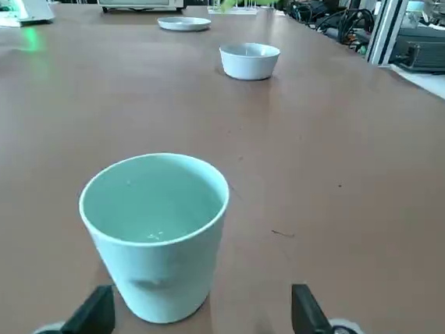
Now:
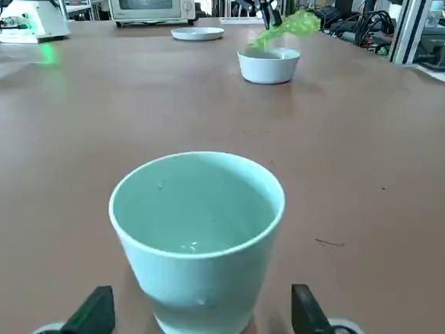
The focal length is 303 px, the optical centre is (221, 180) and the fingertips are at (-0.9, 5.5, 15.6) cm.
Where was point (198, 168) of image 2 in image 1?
[160, 168]
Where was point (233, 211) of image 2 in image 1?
[193, 205]
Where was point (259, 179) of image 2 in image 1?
[210, 177]
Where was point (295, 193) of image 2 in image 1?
[257, 187]
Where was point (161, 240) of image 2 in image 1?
[127, 231]
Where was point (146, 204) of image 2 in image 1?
[114, 200]
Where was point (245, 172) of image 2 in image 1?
[200, 172]
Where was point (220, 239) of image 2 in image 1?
[178, 228]
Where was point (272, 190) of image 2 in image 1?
[220, 186]
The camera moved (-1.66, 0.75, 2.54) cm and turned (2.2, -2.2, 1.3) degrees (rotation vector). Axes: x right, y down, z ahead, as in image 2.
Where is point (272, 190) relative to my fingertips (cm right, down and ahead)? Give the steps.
Same point in image 1: (220, 186)
Lens distortion: small
With the camera's turn undone = (220, 186) rotated by (-2.2, 2.2, -1.3) degrees = (232, 198)
Disparity in x = 232 - 272 = -40 px
Pixels from centre = 232 - 221 = 11 px
Depth = (focal length * move right - pixels from centre * move ahead) / disparity = (303 * (-1.66) - 11 * 2.54) / (-40) = (-502.98 - 27.94) / (-40) = -530.92 / (-40) = 13.3 cm
Right of the camera = (x - centre x) * depth / focal length = (272 - 221) * 13.3 / 303 = 2.2 cm
Down from the camera = (y - centre y) * depth / focal length = (190 - 180) * 13.3 / 303 = 0.4 cm
Offset = (right, down, depth) - fingertips = (2.2, 0.4, 13.3) - (-0.9, 5.5, 15.6) = (3.1, -5.1, -2.3) cm
Between the fingers? no
